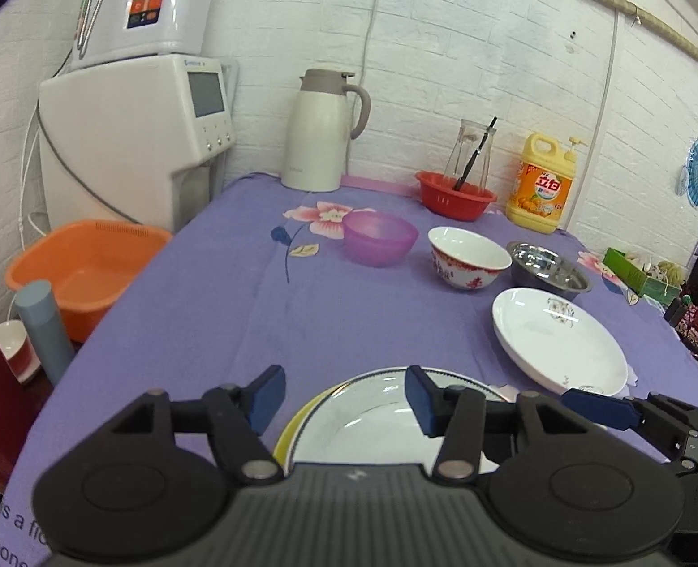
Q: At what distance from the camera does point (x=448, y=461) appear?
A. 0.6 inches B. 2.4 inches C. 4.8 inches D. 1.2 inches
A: B.
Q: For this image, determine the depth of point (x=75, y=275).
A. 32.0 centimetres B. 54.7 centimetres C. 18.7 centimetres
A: B.
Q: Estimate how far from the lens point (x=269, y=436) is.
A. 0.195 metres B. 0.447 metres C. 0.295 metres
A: A.
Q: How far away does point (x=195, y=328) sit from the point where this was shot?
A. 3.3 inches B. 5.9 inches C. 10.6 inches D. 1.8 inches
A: C.
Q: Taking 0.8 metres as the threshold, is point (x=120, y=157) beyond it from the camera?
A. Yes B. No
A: B.
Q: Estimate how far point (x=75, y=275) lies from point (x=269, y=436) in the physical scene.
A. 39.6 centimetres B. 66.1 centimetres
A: B.
